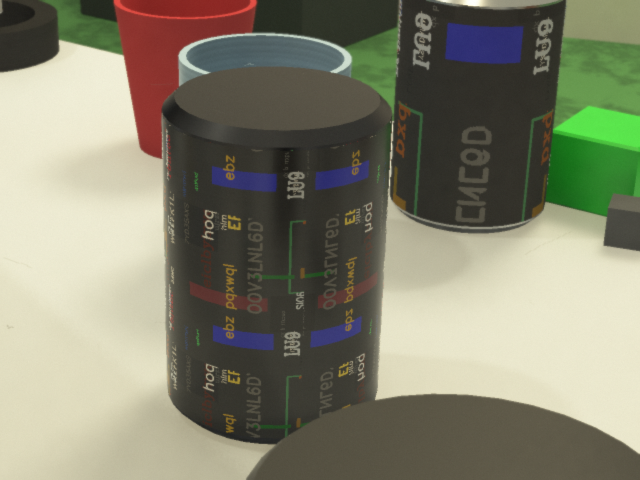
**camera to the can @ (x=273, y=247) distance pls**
Close to 0.404 meters.

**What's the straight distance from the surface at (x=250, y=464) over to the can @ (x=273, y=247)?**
About 0.074 meters, straight-line.

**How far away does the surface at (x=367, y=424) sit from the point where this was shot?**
The camera is 0.242 meters from the surface at (x=367, y=424).

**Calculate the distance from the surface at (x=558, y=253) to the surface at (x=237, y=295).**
~0.217 meters

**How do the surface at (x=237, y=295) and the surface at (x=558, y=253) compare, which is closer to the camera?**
That would be the surface at (x=237, y=295).

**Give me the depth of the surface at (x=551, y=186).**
Around 0.633 meters.

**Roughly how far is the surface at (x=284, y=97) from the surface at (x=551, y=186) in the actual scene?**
It comes to 0.246 meters.

